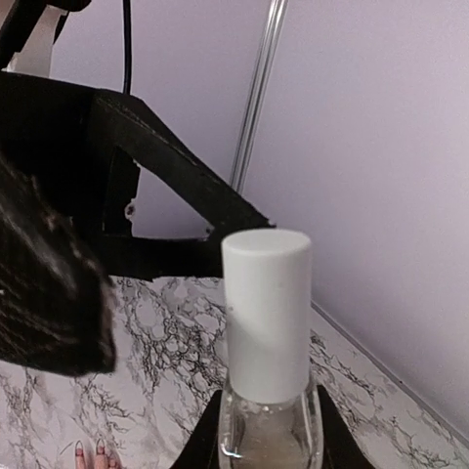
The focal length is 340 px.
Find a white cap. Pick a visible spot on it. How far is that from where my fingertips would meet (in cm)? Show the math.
Where the fingertips would meet: at (267, 402), depth ~ 9.4 cm
White cap: at (267, 263), depth ~ 5.3 cm
Ahead = object depth - fingertip depth = 5.3 - 9.4 = -4.1 cm
Right of the fingertips ~ -0.1 cm
Down from the fingertips ~ -4.7 cm
Total distance = sqrt(ahead**2 + right**2 + down**2) = sqrt((-4.1)**2 + (-0.1)**2 + (-4.7)**2) = 6.2 cm
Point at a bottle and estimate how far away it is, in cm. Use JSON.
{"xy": [271, 420], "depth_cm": 6.1}
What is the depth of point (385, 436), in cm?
49.3
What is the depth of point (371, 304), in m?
0.68
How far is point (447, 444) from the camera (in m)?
0.48
